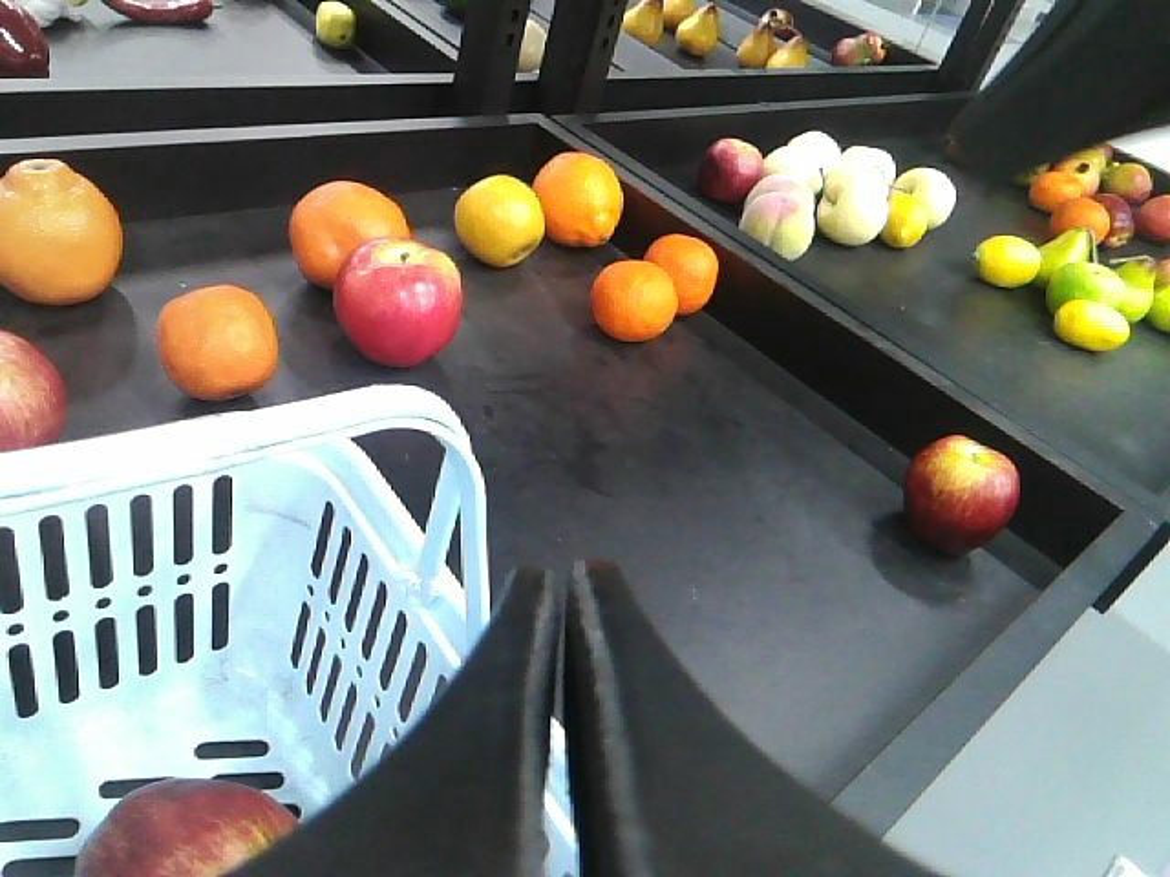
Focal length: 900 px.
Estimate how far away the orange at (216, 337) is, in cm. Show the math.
Physical size ≈ 7.4 cm
Endpoints: (216, 285), (216, 399)
Size in the image = 399 − 285 = 114 px
Depth = focal length × physical size ÷ size in the image = 900 × 7.4 ÷ 114 = 58.4 cm
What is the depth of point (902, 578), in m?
0.646
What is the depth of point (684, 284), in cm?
82.8
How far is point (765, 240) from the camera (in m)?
0.996
